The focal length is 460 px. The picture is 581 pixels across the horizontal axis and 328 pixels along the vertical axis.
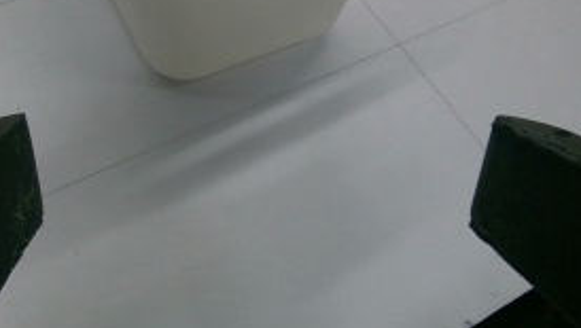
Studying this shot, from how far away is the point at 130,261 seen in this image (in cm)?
14.9

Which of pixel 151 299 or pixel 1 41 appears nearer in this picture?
pixel 151 299

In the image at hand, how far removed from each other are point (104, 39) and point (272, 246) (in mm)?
110

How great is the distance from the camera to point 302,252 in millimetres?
162

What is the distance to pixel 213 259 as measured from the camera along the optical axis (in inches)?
6.09

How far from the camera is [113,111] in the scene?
6.74 inches

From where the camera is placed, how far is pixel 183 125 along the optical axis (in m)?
0.174

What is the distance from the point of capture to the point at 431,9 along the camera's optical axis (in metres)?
0.225

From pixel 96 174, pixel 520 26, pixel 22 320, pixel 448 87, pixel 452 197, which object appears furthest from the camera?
pixel 520 26

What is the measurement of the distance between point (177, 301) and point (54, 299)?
4.0cm

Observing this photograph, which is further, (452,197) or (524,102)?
(524,102)

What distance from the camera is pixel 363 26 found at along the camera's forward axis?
0.213m

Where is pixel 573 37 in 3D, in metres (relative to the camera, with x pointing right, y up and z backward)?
(0.130, 0.059, -0.233)

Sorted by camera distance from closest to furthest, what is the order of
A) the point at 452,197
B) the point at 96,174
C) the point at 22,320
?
the point at 22,320, the point at 96,174, the point at 452,197

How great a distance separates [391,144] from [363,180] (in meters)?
0.021

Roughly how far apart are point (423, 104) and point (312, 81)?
0.153 ft

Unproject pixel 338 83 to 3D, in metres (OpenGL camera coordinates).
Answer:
(0.019, 0.033, -0.197)

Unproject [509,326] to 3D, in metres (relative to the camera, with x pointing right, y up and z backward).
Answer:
(0.074, -0.056, -0.166)

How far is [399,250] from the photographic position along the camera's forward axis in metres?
0.170

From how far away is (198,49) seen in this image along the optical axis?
16.1cm

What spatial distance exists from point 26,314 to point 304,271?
92 mm

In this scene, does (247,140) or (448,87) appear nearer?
(247,140)

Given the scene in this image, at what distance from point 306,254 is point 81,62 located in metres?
0.117
